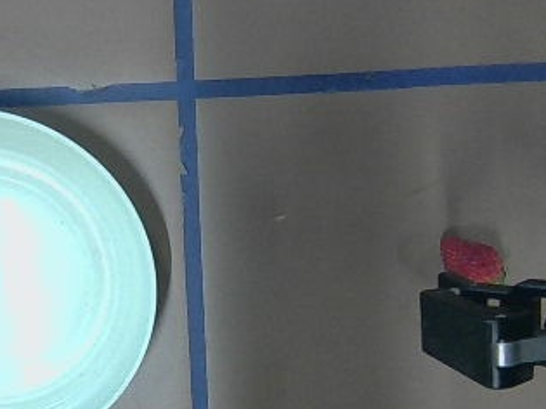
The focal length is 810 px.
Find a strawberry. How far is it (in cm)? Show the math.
Position in the image: (465, 259)
Edges: (441, 252), (504, 269)
Apparent span = √((504 − 441)² + (269 − 252)²) = 65 px
True span ≈ 3.5 cm
Depth = focal length × true span ÷ apparent span = 810 × 3.5 ÷ 65 = 43.6 cm
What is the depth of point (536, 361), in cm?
28.9
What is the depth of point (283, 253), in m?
0.463
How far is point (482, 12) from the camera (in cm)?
43.3
